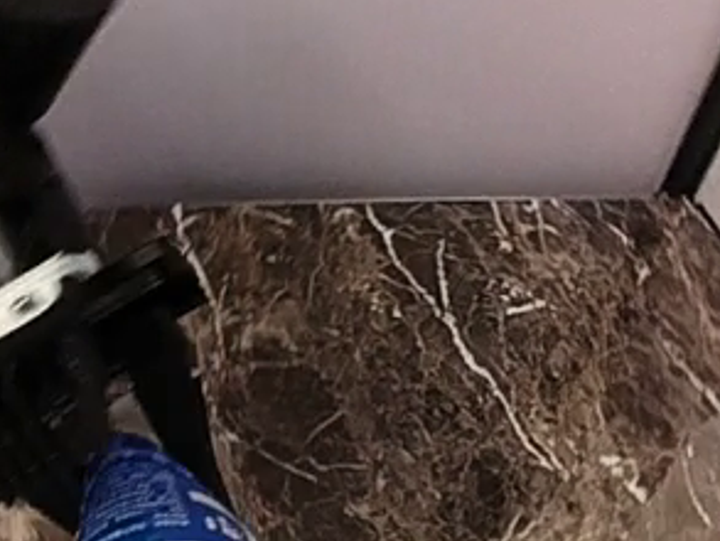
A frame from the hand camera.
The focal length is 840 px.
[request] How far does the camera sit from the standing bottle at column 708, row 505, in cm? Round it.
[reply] 37 cm
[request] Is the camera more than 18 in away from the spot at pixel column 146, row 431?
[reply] No
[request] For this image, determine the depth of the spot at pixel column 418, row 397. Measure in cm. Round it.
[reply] 58 cm
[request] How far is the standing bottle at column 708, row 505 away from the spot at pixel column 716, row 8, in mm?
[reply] 534 mm
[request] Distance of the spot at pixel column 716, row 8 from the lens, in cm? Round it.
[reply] 72 cm
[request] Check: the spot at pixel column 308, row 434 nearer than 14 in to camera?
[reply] No
